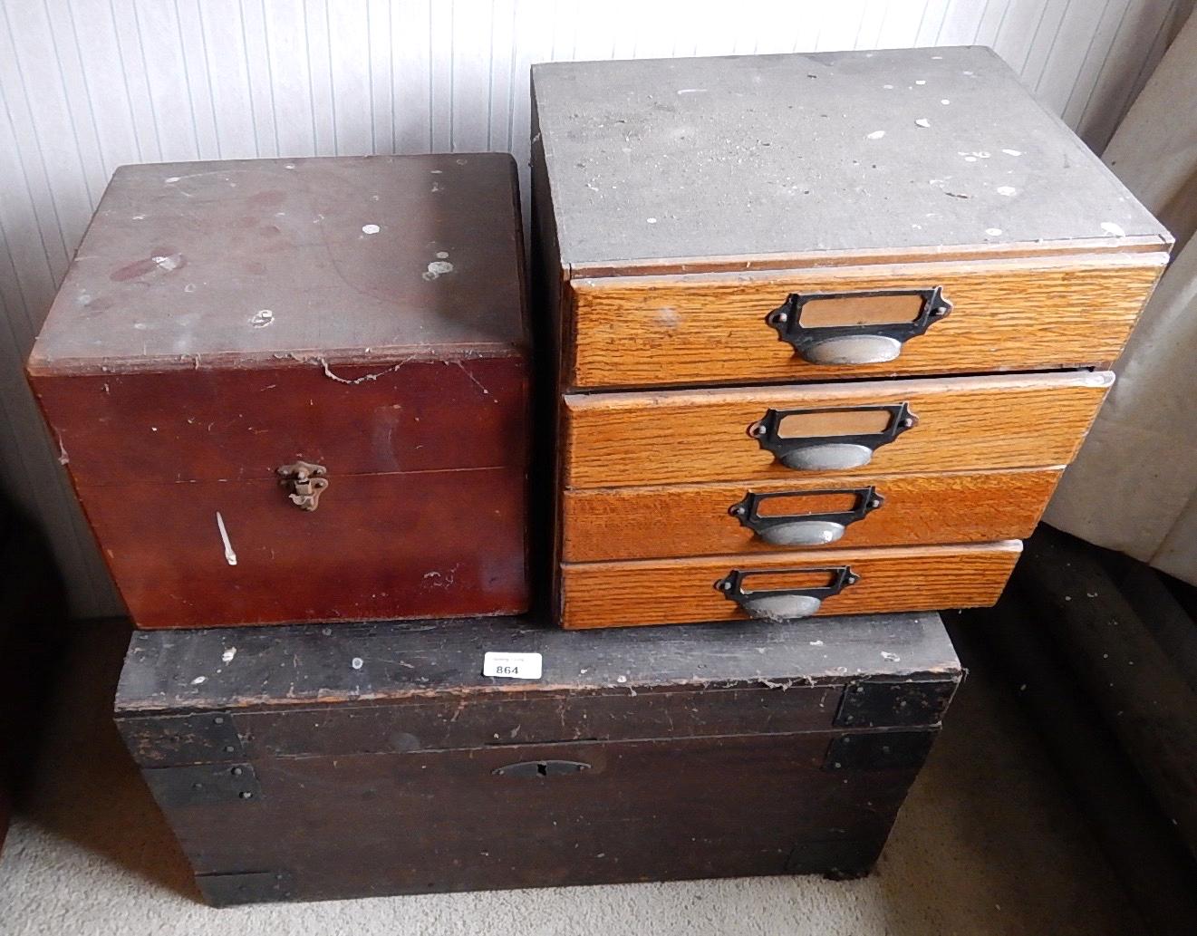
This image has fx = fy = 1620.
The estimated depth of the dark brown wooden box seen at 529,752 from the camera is 123.4 cm.
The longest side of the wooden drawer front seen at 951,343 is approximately 35.4 cm.
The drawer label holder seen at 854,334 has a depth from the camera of 100.3 cm.
